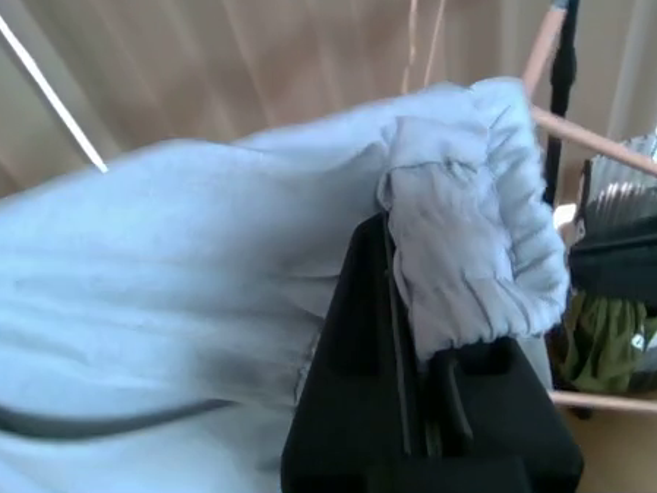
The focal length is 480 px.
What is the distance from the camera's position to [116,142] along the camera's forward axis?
0.628m

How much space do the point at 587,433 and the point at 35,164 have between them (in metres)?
1.143

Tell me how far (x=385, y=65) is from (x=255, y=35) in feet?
0.694

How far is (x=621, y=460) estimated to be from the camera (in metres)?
0.958

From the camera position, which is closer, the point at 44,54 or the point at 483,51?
the point at 44,54

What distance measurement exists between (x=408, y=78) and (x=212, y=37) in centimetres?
31.8

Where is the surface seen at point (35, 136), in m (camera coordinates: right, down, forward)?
(-0.345, -0.130, 0.586)

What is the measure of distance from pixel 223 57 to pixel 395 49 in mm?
262

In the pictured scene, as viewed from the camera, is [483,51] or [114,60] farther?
[483,51]

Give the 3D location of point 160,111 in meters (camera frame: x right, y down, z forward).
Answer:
(-0.214, -0.173, 0.626)

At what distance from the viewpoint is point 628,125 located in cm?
111.2

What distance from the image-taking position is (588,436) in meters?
1.000

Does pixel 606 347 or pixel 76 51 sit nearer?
pixel 76 51

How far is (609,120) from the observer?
1.071 metres

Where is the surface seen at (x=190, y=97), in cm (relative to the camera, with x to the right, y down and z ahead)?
(-17.7, -19.4, 63.1)

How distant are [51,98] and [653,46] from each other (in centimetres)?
113.7

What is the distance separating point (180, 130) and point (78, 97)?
12.3 centimetres

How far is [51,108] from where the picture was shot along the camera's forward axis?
573 mm

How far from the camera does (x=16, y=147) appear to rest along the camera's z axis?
58.5 centimetres

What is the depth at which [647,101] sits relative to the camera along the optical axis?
3.577 feet

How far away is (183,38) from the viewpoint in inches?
22.96
